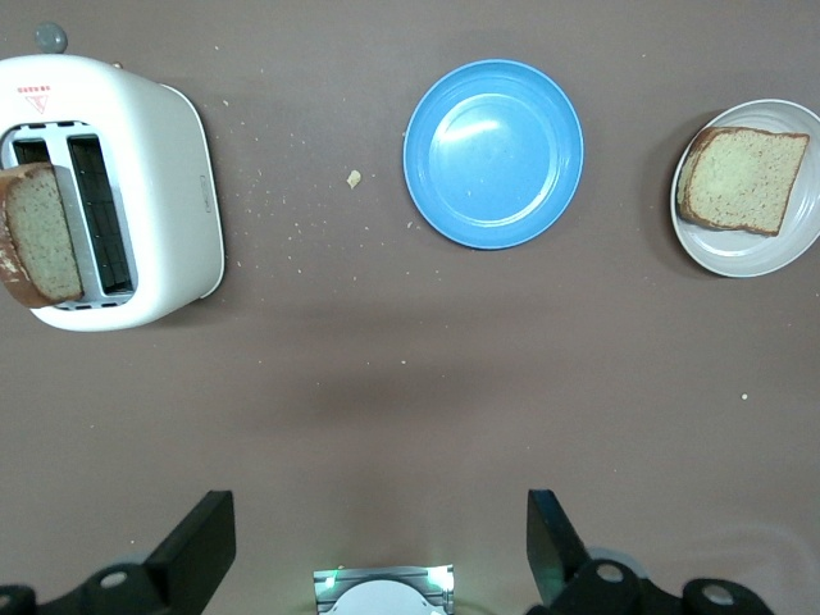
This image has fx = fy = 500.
Operator: Which side of the photo is the toaster on, left or right?
Robot: Left.
Operator: If you had to point to where the toaster isn't, would you point left or right of centre?
Robot: Right.
